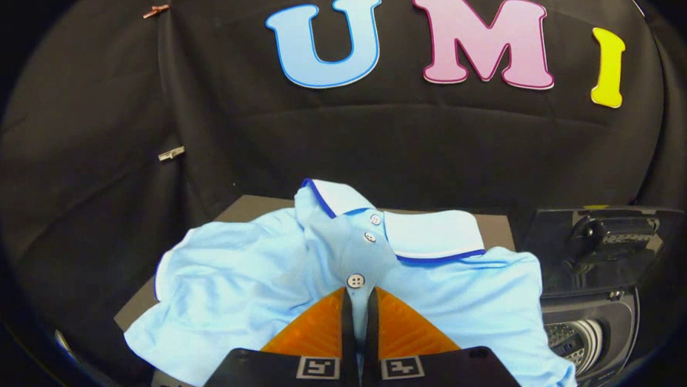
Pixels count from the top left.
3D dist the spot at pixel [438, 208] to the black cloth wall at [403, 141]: 28.5 cm
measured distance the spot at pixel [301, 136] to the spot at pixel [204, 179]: 50.4 cm
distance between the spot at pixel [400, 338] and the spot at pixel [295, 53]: 78.8 cm
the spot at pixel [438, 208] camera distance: 78.6 cm
